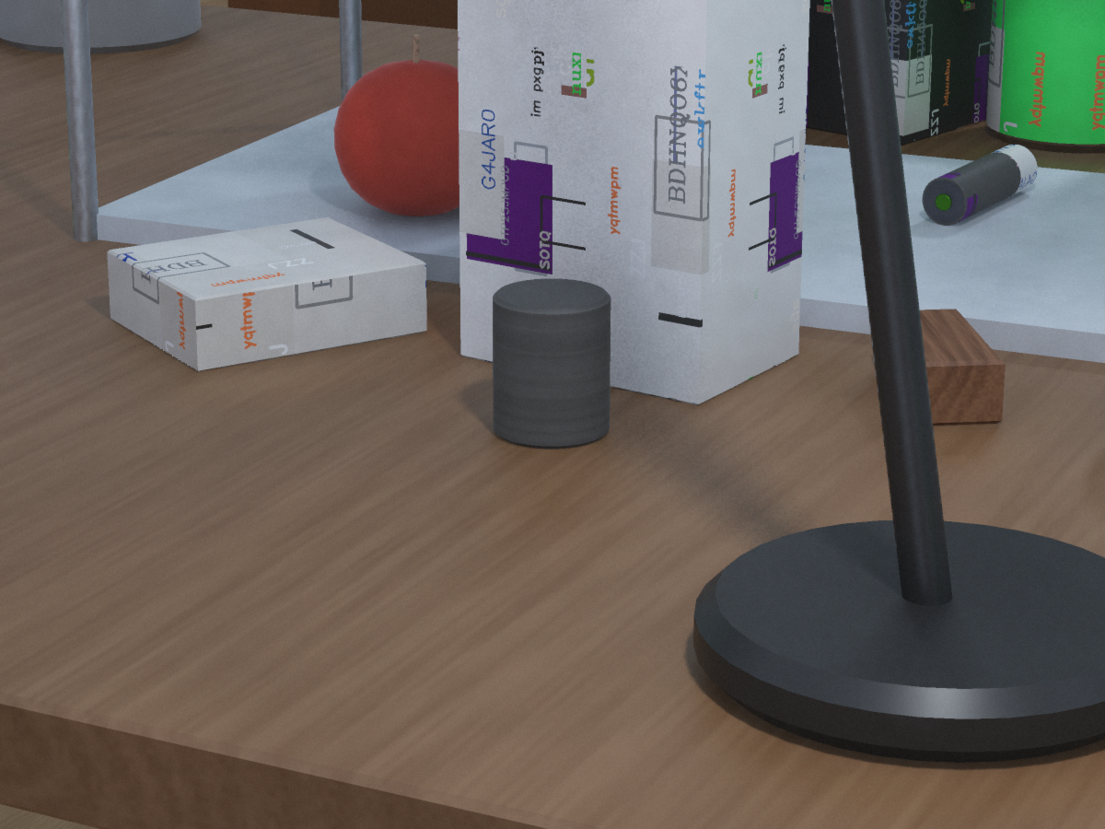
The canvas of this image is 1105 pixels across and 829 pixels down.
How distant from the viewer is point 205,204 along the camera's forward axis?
1.061 metres

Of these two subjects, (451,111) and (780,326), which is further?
(451,111)

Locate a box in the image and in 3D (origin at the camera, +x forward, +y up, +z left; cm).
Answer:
(266, 293), at (89.7, 3.9, 9.2)

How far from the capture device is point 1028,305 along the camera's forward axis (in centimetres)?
93.3

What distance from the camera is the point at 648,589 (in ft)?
2.360

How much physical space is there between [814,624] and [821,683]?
2.9cm

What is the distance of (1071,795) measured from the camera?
607mm

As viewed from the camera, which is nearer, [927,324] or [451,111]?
[927,324]

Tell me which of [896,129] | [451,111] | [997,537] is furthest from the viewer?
[451,111]

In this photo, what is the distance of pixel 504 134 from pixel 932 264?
18.6cm

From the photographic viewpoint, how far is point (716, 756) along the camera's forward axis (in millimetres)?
625

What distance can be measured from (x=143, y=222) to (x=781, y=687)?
1.563 ft

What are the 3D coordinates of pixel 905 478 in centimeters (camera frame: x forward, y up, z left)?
(65.5, -1.5, -8.3)

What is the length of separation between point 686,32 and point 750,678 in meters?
0.259

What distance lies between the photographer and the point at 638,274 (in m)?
0.860

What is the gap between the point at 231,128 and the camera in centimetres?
122.8

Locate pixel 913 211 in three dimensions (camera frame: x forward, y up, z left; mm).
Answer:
(1052, 77, -137)

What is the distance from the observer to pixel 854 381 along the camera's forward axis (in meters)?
0.885
